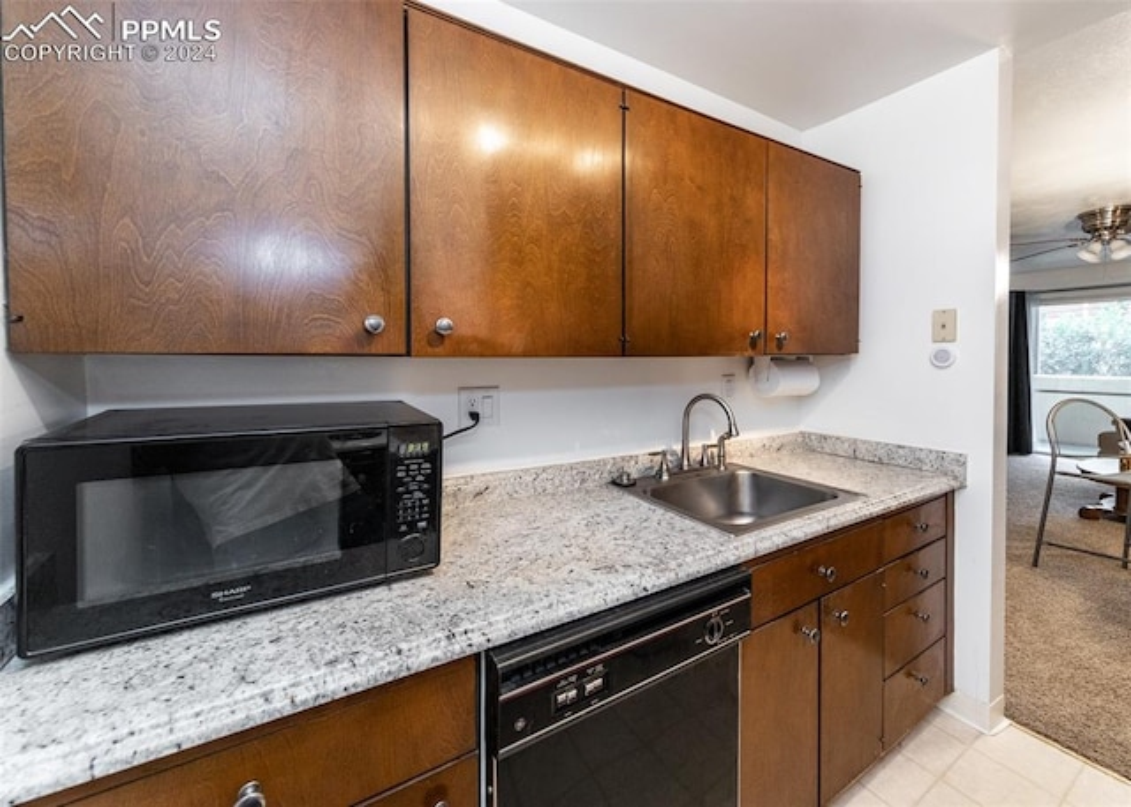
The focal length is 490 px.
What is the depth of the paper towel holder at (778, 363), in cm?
204.3
